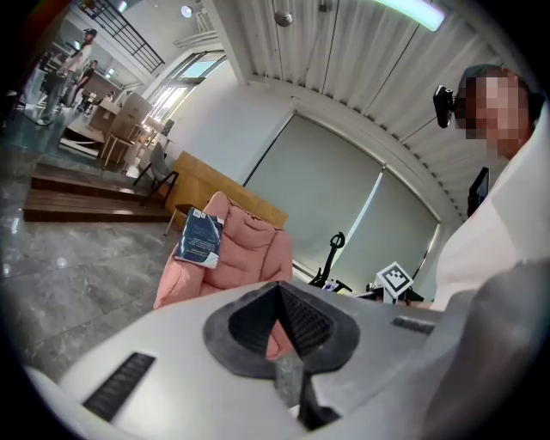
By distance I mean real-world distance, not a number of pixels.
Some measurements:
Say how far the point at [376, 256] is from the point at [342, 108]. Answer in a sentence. That's roughly 2.36 metres.
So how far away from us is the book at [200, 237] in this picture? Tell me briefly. About 0.53 metres from the camera.
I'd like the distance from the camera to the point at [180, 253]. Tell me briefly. Approximately 0.44 metres.
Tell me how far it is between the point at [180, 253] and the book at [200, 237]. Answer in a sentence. That's roughly 0.11 metres.
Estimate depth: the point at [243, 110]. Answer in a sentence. It's roughly 1.74 metres from the lens.
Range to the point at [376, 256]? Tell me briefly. About 1.71 metres from the camera.
